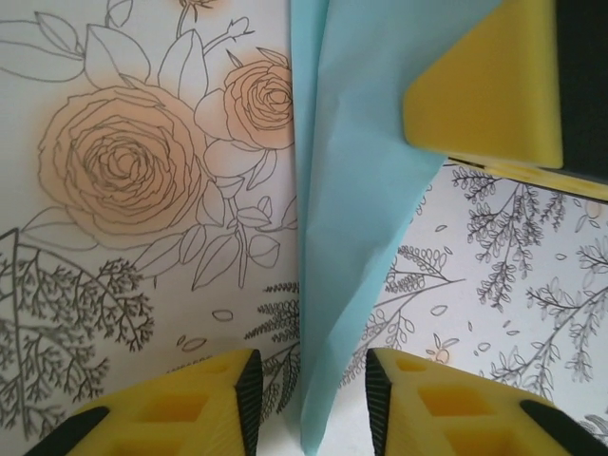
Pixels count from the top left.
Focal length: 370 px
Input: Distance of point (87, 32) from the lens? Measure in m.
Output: 0.092 metres or so.
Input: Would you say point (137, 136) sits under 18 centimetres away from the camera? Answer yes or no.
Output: yes
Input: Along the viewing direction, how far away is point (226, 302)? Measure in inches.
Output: Approximately 3.9 inches.
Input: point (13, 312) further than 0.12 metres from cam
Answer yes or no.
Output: no
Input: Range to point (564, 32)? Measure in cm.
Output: It's 6.2 centimetres away.
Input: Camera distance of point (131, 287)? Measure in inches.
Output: The depth is 3.6 inches.
